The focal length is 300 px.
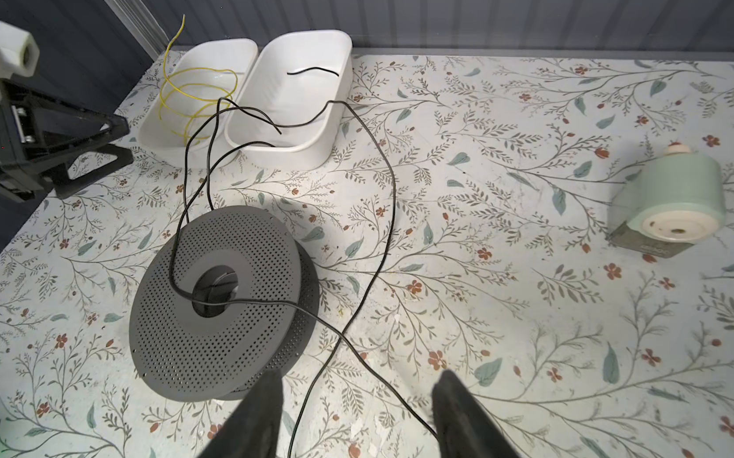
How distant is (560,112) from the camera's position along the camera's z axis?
0.419m

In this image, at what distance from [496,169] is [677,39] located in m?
0.343

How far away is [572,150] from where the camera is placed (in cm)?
39.2

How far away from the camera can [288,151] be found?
392 mm

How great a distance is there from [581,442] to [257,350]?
302mm

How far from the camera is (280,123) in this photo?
19.94 inches

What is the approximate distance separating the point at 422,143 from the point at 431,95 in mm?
95

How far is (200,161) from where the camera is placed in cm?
46.5

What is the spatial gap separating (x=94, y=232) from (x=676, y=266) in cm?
79.0

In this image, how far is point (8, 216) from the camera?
1.753ft

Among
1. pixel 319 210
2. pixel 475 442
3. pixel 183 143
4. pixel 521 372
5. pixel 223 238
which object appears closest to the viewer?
pixel 475 442

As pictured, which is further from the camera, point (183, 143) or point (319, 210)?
point (183, 143)

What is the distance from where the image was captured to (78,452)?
1.113 feet

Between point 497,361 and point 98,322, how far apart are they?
0.515 meters

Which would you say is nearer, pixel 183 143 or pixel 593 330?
pixel 593 330

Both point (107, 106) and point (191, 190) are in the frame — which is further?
point (107, 106)

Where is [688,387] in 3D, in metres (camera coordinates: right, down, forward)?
(0.286, 0.131, 0.276)

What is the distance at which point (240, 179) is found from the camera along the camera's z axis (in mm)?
472

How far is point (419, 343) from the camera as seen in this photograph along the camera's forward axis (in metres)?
0.328

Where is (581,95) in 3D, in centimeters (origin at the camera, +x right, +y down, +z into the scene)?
(30.7, -18.0, 42.5)

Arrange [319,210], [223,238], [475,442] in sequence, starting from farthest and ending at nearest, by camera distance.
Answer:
[319,210]
[223,238]
[475,442]

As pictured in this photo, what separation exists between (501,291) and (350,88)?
378 mm

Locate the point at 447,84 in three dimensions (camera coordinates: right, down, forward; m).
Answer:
(0.131, -0.223, 0.480)
